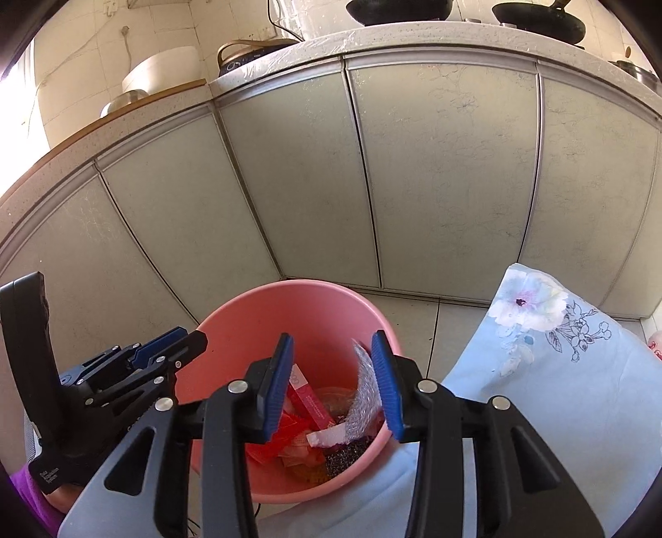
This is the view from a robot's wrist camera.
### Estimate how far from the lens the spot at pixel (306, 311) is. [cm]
29.0 centimeters

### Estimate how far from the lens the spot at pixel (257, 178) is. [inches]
26.5 inches

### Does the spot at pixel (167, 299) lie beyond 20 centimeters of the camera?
yes

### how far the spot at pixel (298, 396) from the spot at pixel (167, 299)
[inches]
16.5 inches

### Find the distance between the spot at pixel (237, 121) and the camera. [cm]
55.7 centimeters

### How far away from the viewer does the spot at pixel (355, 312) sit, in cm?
24.7 centimeters

